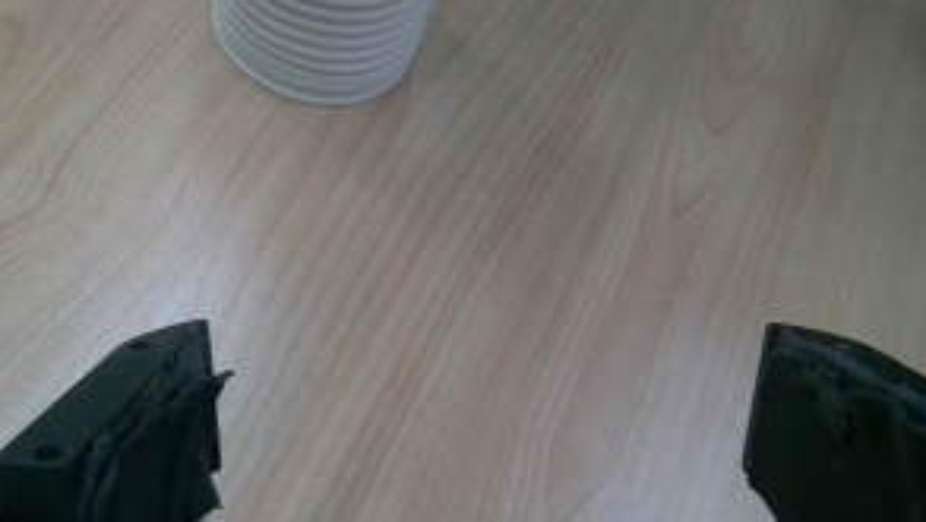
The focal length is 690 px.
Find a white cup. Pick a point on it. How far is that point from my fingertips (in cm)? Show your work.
Where the fingertips would meet: at (472, 397), depth ≈ 11.4 cm
White cup: at (317, 30), depth ≈ 20.1 cm
Forward = object depth - fingertip depth = 20.1 - 11.4 = 8.7 cm
Right of the fingertips ≈ -3.8 cm
Down from the fingertips ≈ -10.2 cm
Straight-line distance = sqrt(forward^2 + right^2 + down^2) = sqrt(8.7^2 + (-3.8)^2 + (-10.2)^2) = 13.9 cm
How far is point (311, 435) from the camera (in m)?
0.195
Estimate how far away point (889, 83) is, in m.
0.309
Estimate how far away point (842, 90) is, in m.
0.300
